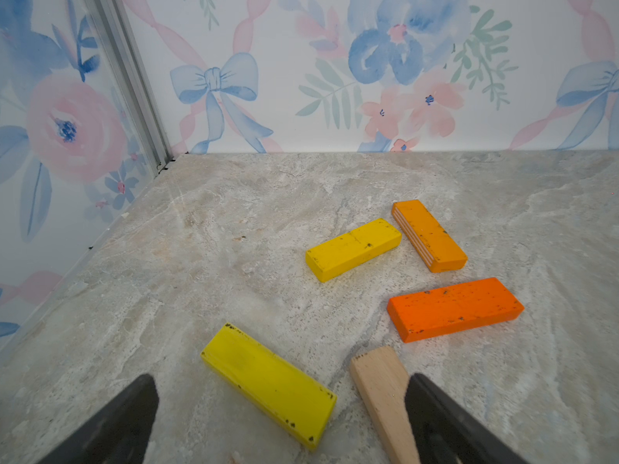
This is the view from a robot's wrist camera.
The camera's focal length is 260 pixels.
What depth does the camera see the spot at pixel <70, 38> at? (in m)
The camera is 0.296 m from the spot at pixel <70, 38>.

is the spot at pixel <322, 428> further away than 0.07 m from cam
yes

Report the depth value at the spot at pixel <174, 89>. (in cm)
About 40.4 cm from the camera.

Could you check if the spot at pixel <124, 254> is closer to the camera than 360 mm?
yes

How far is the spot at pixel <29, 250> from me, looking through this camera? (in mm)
The camera is 254 mm from the spot at pixel <29, 250>.

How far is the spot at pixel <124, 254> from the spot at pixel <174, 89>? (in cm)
~27.9 cm

